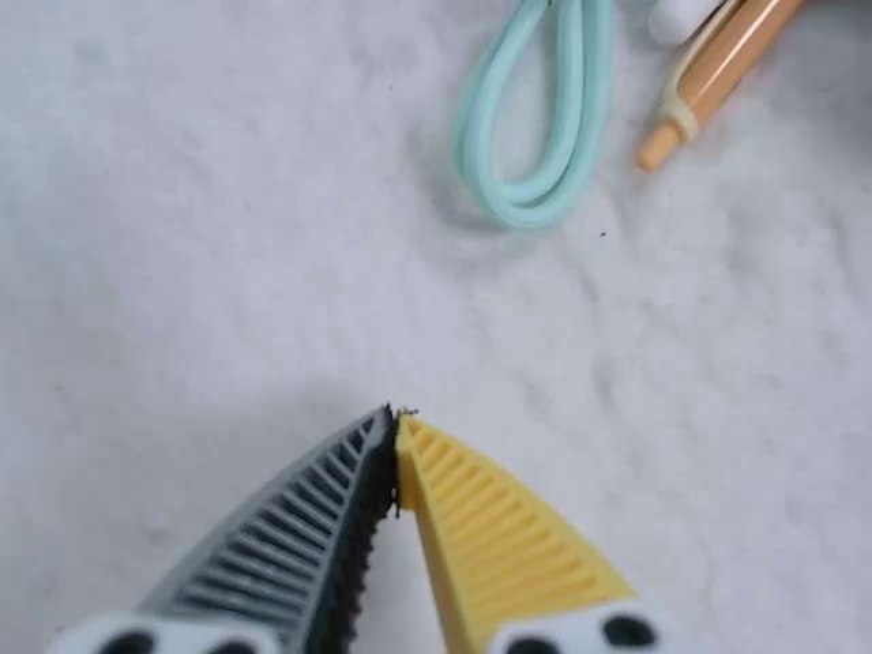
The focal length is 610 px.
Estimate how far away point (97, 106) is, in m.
0.18
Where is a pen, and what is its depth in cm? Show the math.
Position in the image: (717, 75)
Edge pixels: (686, 55), (732, 91)
Size in the image = √((732 − 686)² + (91 − 55)²) = 58 px
True size ≈ 1.5 cm
Distance = focal length × true size ÷ size in the image = 610 × 1.5 ÷ 58 = 15.8 cm
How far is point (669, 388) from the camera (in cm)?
16.4
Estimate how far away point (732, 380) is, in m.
0.16
